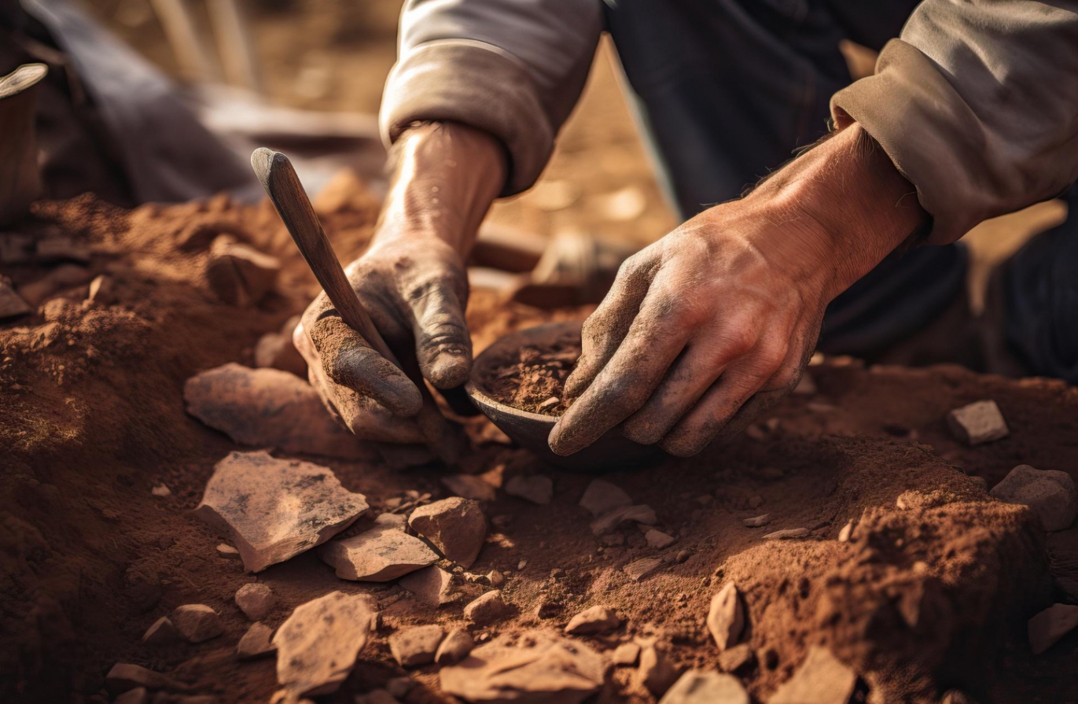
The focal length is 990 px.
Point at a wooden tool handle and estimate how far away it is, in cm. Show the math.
Pixel: (314, 244)
Opposite edges: (258, 149), (398, 364)
Apparent size = sqrt((398 - 258)^2 + (364 - 149)^2) = 257 px
Actual size ≈ 12.0 cm
Depth = focal length * actual size / apparent size = 990 * 12.0 / 257 = 46.2 cm
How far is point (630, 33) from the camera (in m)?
0.67
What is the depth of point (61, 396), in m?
0.51
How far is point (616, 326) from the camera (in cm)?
46.6
